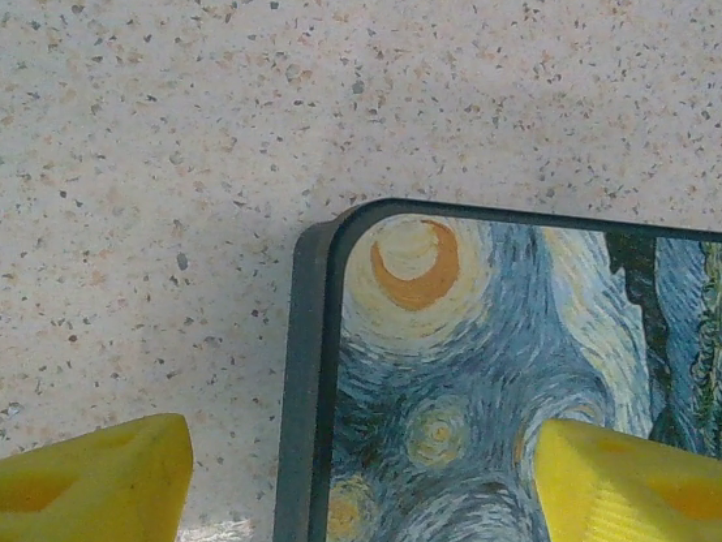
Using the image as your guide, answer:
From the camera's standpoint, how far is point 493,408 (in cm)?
11.4

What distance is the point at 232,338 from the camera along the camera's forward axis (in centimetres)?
17.2

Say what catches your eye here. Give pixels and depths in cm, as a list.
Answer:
- swirl-patterned tin (498, 338): 11.3 cm
- speckled table (133, 142): 16.0 cm

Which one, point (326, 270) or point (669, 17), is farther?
point (669, 17)

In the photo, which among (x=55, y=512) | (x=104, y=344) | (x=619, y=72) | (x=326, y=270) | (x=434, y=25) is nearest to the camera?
(x=55, y=512)

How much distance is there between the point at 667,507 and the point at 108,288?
15.6cm

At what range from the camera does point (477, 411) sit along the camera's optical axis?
113 mm

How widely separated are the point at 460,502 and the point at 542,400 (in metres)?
0.029

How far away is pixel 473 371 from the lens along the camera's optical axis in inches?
4.42

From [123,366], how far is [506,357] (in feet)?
0.397

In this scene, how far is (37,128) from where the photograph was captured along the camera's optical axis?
0.153 m

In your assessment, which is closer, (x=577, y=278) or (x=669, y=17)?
(x=577, y=278)

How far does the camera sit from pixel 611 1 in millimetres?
202

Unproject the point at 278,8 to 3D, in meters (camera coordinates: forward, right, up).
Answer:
(0.169, -0.028, 0.089)

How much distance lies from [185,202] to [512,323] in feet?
0.363

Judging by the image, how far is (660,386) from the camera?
12.5 cm

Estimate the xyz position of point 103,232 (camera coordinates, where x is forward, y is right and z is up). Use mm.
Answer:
(160, -82, 12)

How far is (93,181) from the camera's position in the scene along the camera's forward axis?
0.519 feet
